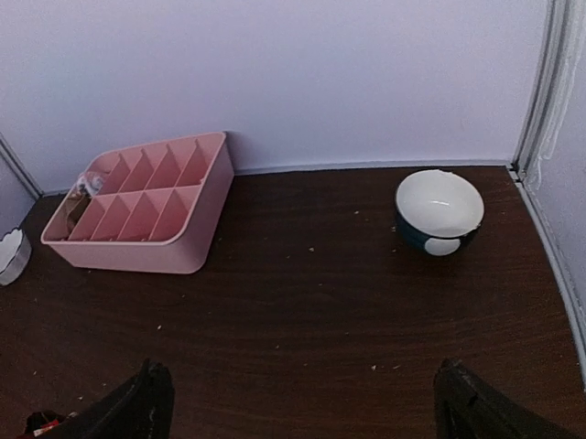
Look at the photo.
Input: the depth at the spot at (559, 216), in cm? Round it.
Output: Estimated at 35 cm.
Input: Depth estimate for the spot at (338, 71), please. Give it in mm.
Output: I'd say 405 mm.
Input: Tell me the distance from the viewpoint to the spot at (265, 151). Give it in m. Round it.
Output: Looks like 0.52 m.
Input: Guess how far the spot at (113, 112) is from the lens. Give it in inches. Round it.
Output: Maybe 19 in.
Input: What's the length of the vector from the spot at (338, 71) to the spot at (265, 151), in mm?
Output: Roughly 187 mm in a straight line.
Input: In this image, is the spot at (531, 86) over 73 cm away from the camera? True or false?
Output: False.
